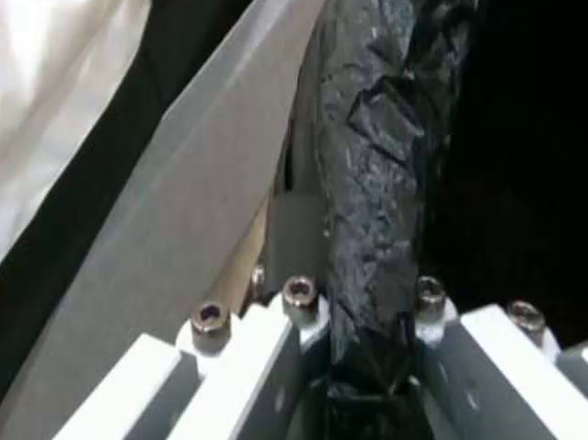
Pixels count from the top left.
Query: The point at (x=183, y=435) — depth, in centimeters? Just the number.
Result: 6.9
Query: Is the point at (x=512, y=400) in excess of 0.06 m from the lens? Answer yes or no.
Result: yes
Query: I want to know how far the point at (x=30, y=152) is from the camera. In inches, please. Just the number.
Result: 11.3
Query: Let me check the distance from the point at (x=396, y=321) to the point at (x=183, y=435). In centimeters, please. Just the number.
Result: 4.5
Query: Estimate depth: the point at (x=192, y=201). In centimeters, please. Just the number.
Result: 52.6
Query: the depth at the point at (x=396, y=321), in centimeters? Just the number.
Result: 9.2
